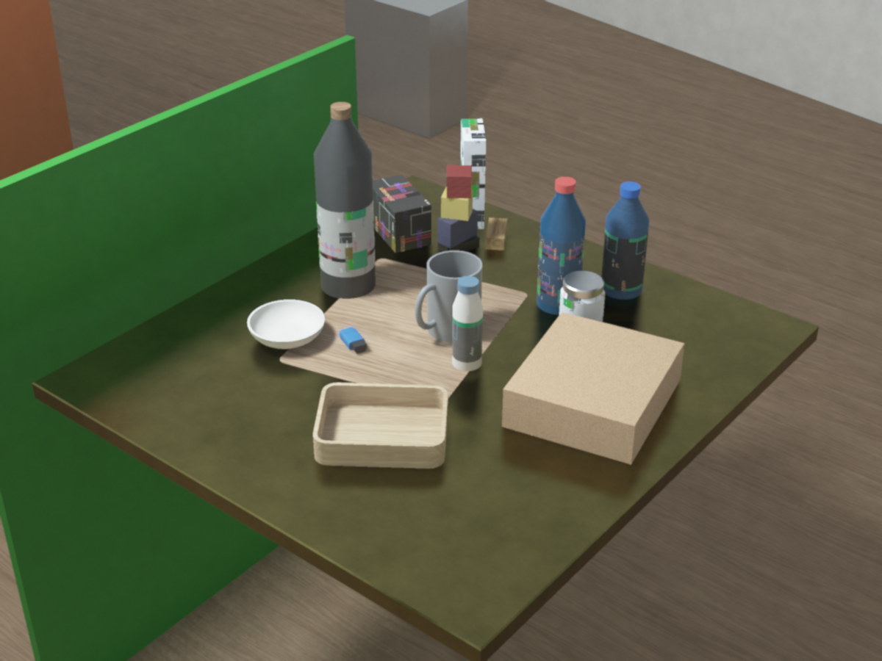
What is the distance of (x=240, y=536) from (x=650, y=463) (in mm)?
1177

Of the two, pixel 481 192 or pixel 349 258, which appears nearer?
pixel 349 258

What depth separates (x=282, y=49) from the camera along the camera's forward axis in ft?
16.940

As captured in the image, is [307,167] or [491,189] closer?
[307,167]

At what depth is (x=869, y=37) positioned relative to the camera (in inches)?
177.59

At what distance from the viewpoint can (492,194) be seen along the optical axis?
4.156 metres

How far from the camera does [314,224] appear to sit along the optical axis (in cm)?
252.9

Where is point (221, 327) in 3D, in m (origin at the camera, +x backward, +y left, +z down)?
(-2.040, 0.337, -0.004)

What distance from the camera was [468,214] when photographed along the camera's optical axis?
2.191m

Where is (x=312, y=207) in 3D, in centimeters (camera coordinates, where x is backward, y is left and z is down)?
(-250.7, 24.2, -23.2)

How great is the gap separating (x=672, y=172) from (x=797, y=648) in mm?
2045

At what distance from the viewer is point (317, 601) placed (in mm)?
2678

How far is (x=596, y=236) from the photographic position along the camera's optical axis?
3.934 metres

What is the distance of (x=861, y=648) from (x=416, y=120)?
249.5 centimetres

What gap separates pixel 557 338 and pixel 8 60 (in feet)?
4.007

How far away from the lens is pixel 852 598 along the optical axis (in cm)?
268.9

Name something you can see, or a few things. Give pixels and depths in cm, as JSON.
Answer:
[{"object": "bottle", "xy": [467, 325], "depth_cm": 190.0}, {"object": "tray", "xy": [381, 425], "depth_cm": 183.1}]

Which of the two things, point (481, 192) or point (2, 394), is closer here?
point (2, 394)
